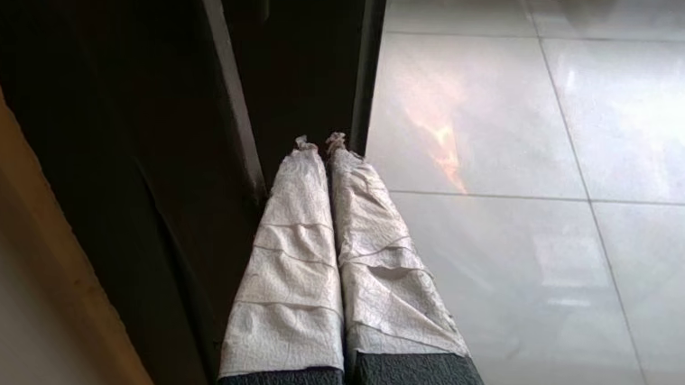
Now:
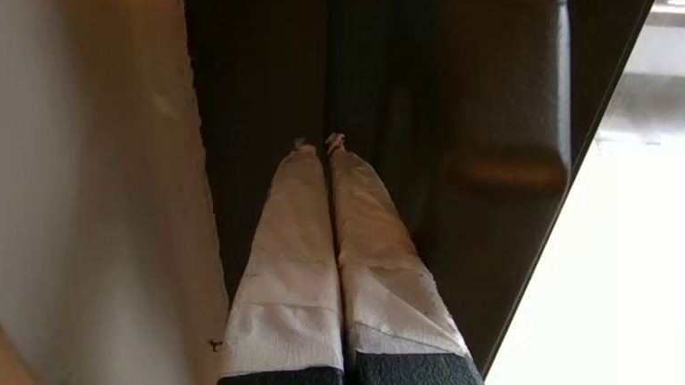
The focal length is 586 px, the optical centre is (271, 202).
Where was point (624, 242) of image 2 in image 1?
[556, 138]
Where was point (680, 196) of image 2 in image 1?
[610, 90]
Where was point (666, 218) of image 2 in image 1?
[597, 112]
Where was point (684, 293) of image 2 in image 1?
[611, 183]
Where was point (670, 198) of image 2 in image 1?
[601, 93]
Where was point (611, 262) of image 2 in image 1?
[544, 158]
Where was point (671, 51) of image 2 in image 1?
out of view
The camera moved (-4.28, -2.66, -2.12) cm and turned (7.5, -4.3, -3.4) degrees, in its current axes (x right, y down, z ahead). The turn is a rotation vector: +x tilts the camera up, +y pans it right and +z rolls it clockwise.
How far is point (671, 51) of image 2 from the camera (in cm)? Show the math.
Match in image 1: out of view, so can't triangulate
Depth by eye: about 175.8 cm
